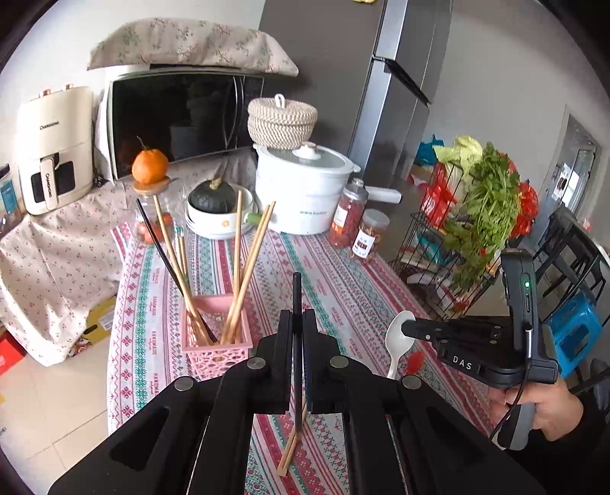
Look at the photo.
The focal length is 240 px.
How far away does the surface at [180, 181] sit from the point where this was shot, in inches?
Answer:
~20.0 in
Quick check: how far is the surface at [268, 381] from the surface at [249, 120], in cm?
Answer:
~56.7 cm
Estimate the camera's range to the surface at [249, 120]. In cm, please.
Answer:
~48.5 cm
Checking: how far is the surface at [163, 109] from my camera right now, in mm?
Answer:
~408 mm
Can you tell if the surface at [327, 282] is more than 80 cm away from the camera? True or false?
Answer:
false
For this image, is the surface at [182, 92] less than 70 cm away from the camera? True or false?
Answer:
true
